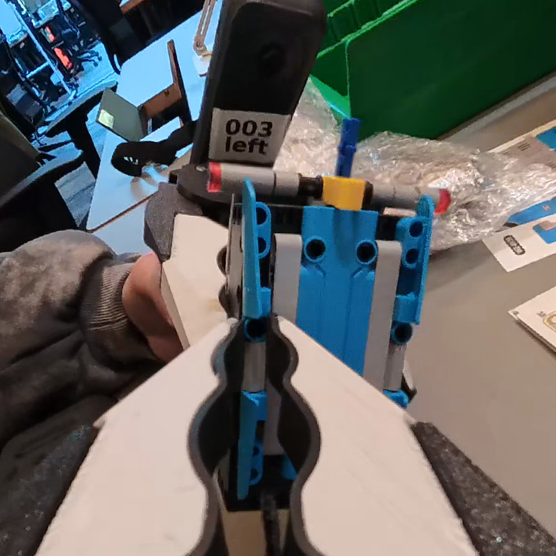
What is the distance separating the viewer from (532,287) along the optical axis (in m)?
0.277

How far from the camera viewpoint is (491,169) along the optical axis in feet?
1.049

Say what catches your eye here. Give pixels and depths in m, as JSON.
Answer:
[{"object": "brick assembly", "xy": [336, 297], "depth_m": 0.155}]

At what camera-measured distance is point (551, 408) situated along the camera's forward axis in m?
0.217

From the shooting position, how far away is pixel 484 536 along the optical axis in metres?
0.068

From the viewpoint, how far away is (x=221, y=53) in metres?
0.244

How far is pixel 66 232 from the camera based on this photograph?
1.267 feet

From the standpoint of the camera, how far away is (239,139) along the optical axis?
0.279 meters

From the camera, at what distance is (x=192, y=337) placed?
0.553ft
